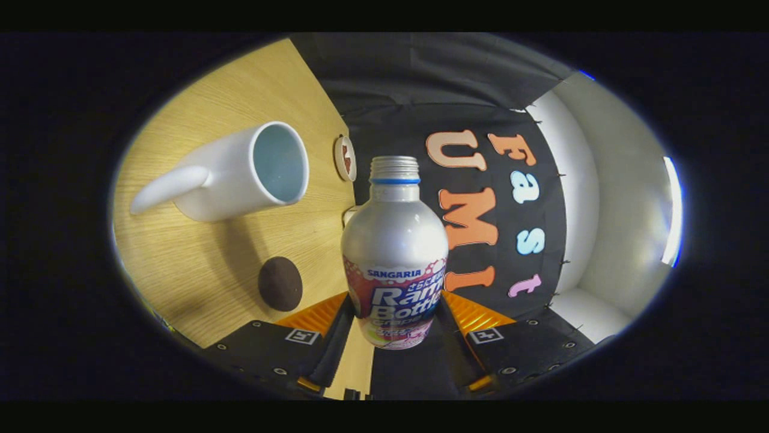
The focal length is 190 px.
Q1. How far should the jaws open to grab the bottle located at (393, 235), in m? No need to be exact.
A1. Close to 0.06 m.

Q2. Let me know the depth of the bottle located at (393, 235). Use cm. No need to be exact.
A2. Somewhere near 9 cm.

